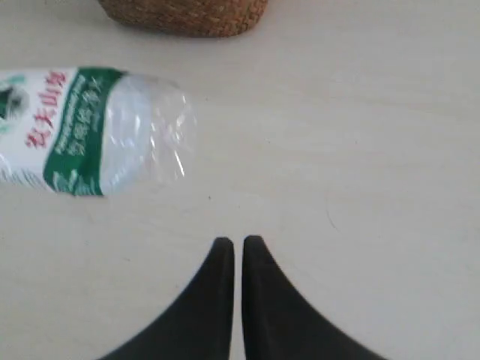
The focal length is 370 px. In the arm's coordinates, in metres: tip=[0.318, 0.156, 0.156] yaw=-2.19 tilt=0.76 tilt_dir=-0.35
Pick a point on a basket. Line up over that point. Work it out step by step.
Basket: pixel (187, 18)
Where the gripper would land: (286, 289)
Gap right in the image ≈ -0.076 m
Gap up in the image ≈ 0.225 m
Image right, in the arm's axes = (cos(yaw), sin(yaw)) = (cos(-2.19), sin(-2.19)) = (-0.580, -0.814)
Image up, in the arm's axes = (-sin(yaw), cos(yaw)) = (0.814, -0.580)
Move = gap right × image right + gap up × image up = -0.076 × (-0.580, -0.814) + 0.225 × (0.814, -0.580) = (0.227, -0.069) m
New position = tip + move = (0.318, 0.156) + (0.227, -0.069) = (0.545, 0.087) m
Distance to move = √(0.227² + (-0.069)²) = 0.237 m
Already lined up (within 0.02 m)? 0.237 ≥ 0.02, so no
